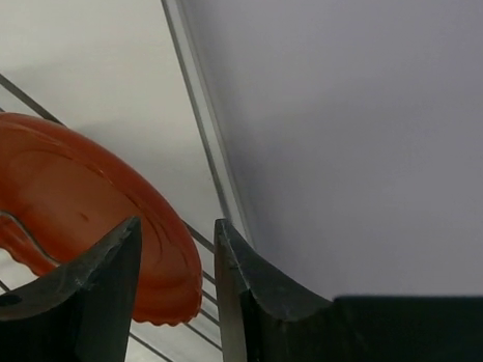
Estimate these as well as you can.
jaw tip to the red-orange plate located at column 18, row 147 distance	12.3 centimeters
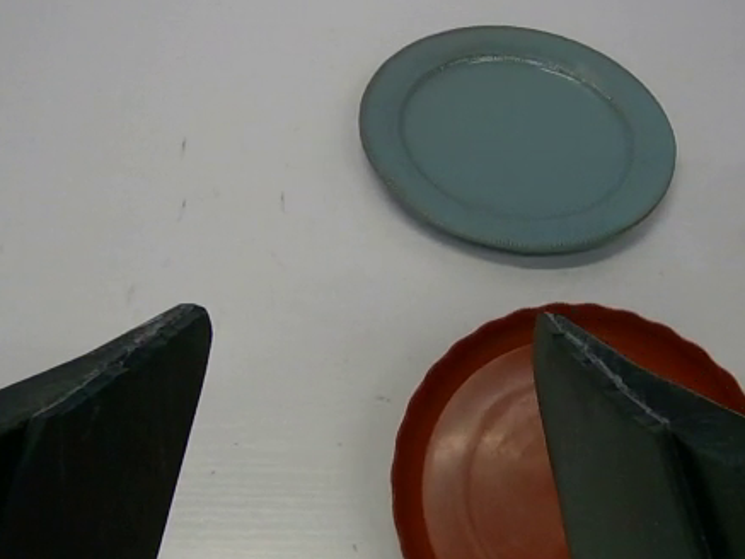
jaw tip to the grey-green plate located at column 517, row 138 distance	34.9 centimeters
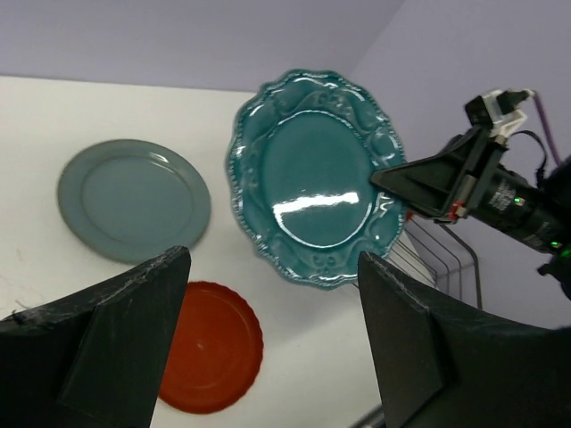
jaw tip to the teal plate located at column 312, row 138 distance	20.7 centimeters
